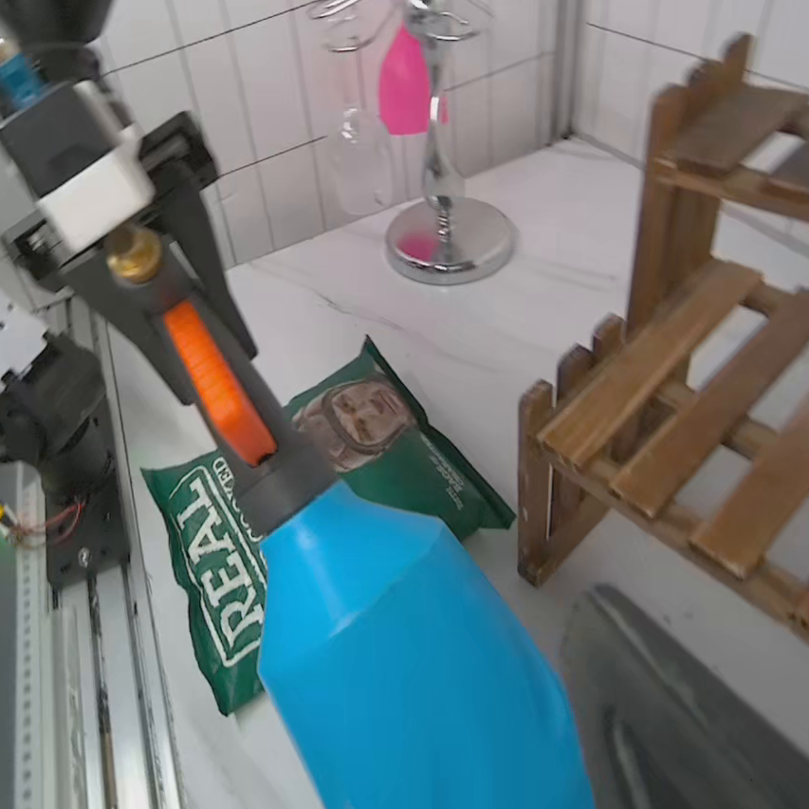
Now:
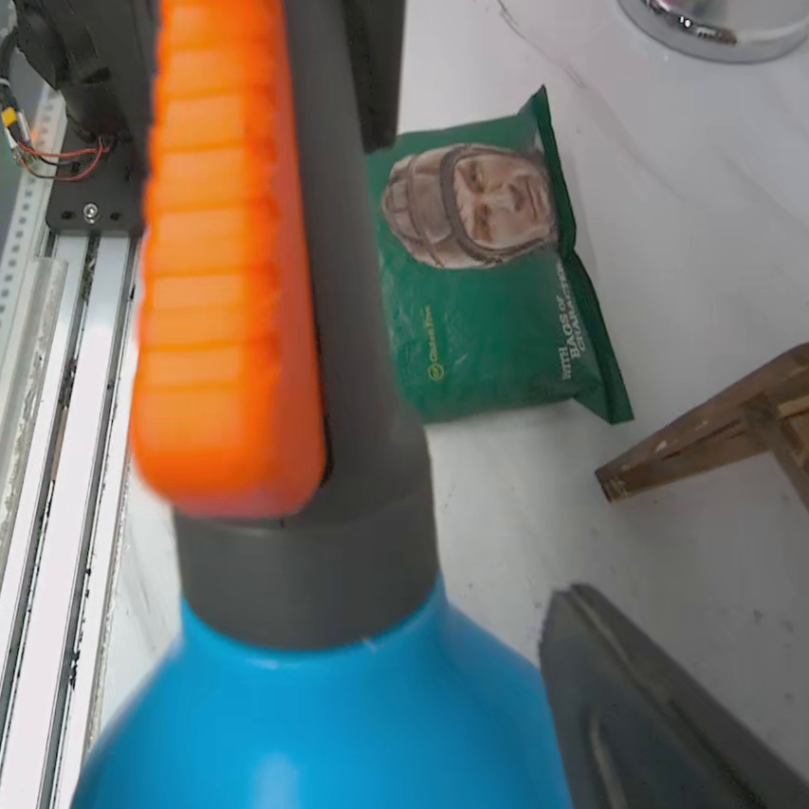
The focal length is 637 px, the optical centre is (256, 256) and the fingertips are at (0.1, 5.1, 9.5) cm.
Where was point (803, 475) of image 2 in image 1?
[566, 466]
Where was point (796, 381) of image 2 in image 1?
[536, 419]
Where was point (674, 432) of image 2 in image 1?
[524, 498]
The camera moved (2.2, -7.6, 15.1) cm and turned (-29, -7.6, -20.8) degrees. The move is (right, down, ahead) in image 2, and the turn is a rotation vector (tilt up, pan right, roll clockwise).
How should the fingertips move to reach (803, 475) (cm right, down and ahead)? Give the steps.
In image 1: (566, 466)
Lens distortion: small
Corrected for the turn = (566, 466) rotated by (29, 7.6, 20.8) degrees = (610, 256)
Shift in y = 256 - 475 = -219 px
Pixels from centre = 256 - 256 = 0 px
Depth = (focal length * move down - pixels from centre * move ahead) / shift = (637 * (-7.6) - 0 * 15.1) / (-219) = (-4841.2 - 0) / (-219) = -4841.2 / (-219) = 22.1 cm
Right of the camera: about 19.1 cm
Down from the camera: about 7.1 cm
From the fingertips = (right, down, depth) - fingertips = (19.1, 7.1, 22.1) - (0.1, 5.1, 9.5) = (19.0, 2.0, 12.6) cm
Between the fingers? no
